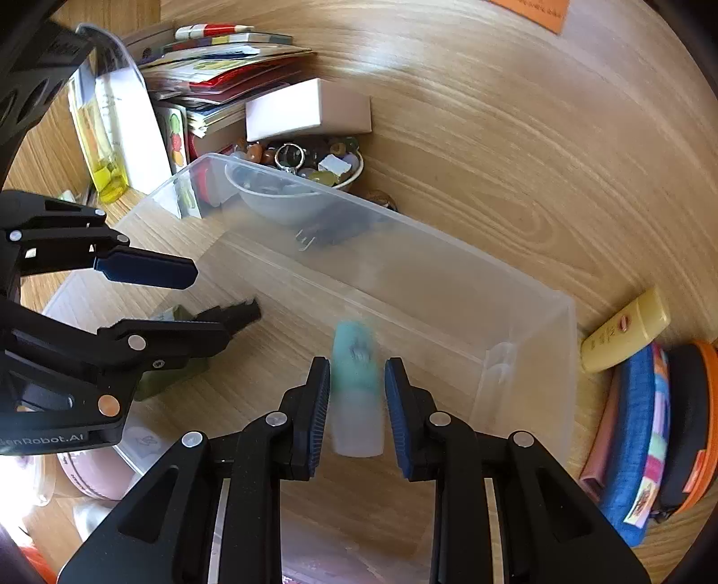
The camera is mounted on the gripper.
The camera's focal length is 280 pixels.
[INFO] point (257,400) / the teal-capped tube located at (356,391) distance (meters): 0.07
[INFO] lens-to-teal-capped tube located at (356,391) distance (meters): 0.11
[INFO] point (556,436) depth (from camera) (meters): 0.08
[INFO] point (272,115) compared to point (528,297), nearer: point (528,297)
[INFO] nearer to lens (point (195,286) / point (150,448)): point (150,448)
